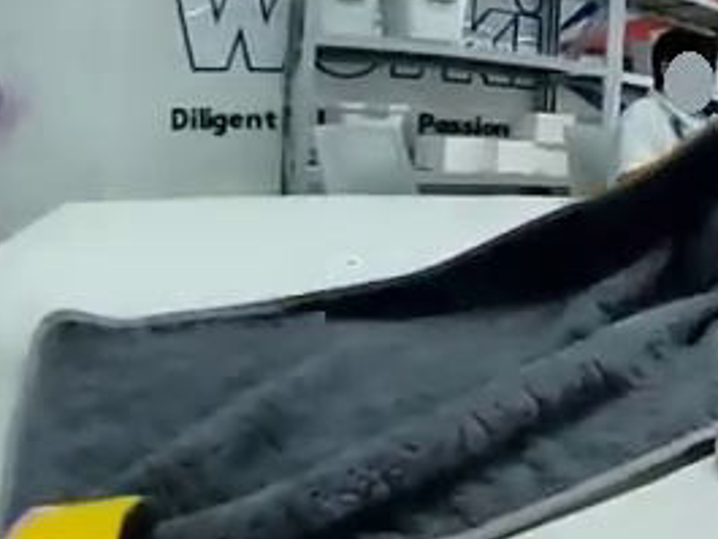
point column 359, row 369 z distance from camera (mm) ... 350
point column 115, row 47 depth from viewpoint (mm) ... 2328
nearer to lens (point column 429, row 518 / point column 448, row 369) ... point column 429, row 518
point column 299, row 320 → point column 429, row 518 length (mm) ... 235
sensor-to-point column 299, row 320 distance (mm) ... 434
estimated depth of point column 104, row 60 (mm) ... 2325
